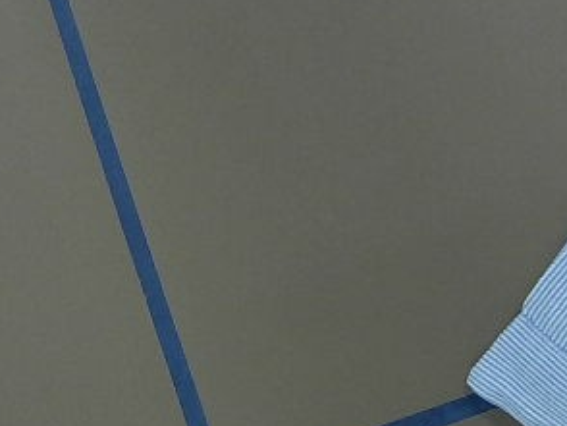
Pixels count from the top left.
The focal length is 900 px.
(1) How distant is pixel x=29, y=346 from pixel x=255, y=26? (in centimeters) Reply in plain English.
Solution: Around 20.0 cm.
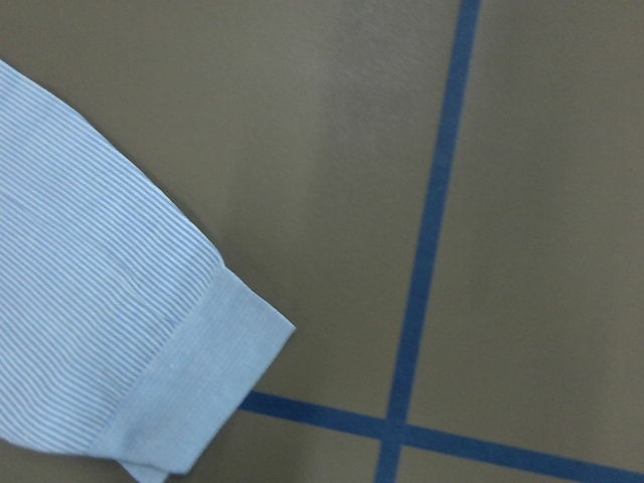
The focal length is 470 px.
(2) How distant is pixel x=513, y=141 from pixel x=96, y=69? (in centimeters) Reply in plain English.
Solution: Around 21.1 cm.
